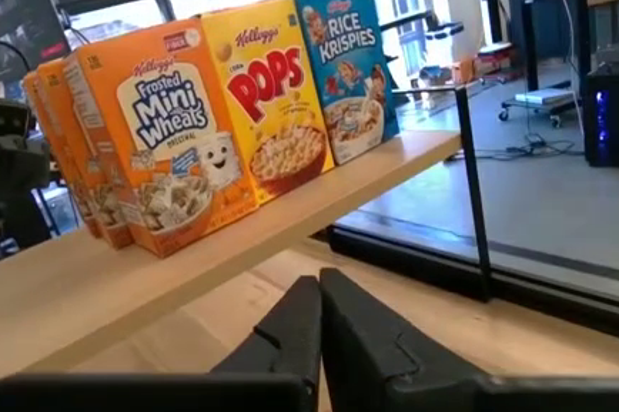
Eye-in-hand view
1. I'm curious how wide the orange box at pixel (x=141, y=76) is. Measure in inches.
3.0 in or so.
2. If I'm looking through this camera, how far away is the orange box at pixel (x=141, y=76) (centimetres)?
Close to 25.2 cm.
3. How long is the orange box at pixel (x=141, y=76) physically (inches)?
I'd put the orange box at pixel (x=141, y=76) at 4.7 in.
